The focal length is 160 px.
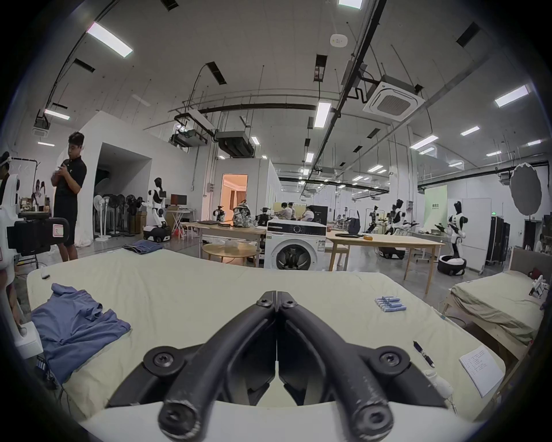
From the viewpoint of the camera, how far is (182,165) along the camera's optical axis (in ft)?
17.956

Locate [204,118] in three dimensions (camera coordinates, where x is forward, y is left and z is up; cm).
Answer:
(374.6, 201.3, 289.0)

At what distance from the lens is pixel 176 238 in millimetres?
3961

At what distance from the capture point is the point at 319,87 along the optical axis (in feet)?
13.404

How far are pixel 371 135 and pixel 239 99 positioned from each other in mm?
6230

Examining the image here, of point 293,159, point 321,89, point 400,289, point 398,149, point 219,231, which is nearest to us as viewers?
point 400,289

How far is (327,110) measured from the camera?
317.1cm

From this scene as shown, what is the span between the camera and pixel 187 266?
924mm

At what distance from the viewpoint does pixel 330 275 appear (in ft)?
3.301

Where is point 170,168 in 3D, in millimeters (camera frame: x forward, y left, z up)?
(4846, 3770, 1877)

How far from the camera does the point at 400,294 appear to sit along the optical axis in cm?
67.0

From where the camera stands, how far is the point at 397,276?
2397 millimetres

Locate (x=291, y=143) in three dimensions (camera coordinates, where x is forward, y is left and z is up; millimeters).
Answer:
(7729, -774, 3967)

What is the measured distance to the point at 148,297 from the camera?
494mm

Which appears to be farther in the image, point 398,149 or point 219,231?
point 398,149

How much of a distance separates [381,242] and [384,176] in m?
7.503

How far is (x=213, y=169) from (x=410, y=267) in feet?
24.635

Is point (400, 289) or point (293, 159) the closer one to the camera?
point (400, 289)

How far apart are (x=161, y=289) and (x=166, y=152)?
5811mm

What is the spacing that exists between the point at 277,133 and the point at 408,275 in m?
8.050

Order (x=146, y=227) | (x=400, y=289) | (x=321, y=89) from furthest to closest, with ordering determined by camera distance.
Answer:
(x=321, y=89)
(x=146, y=227)
(x=400, y=289)

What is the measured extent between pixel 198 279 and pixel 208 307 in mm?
279

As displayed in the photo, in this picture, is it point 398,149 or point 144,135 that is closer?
point 144,135
